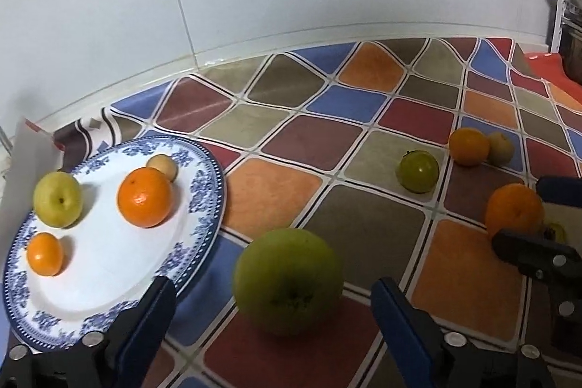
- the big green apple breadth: 4.6cm
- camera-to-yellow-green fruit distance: 19.0cm
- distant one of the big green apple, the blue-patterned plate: the blue-patterned plate
